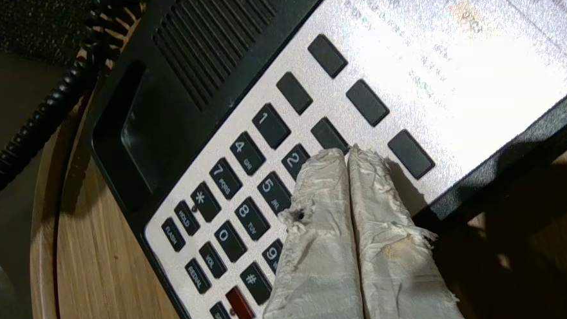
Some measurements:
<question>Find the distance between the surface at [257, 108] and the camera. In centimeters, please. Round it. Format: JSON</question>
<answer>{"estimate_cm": 16}</answer>
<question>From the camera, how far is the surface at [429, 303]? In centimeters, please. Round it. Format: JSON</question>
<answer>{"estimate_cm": 7}</answer>
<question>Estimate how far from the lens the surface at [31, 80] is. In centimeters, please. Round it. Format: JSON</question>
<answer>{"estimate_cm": 44}</answer>
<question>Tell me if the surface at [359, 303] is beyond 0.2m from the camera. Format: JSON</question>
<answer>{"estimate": false}</answer>
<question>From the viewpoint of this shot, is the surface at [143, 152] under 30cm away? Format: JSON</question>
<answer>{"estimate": true}</answer>
